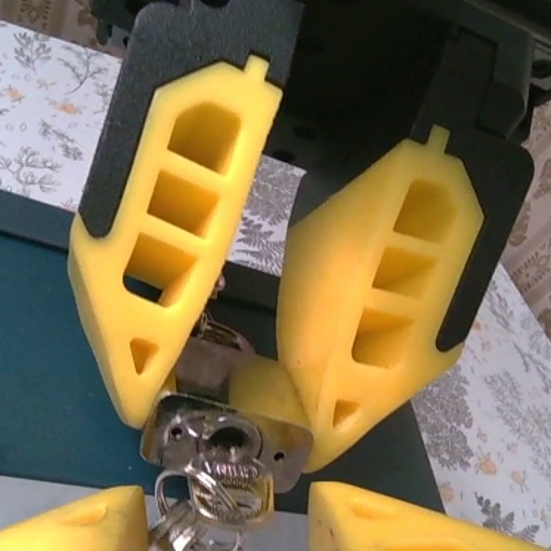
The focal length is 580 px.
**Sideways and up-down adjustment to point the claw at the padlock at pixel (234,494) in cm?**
right by 0.1 centimeters, up by 0.1 centimeters

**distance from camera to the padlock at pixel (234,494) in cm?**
9.5 centimeters

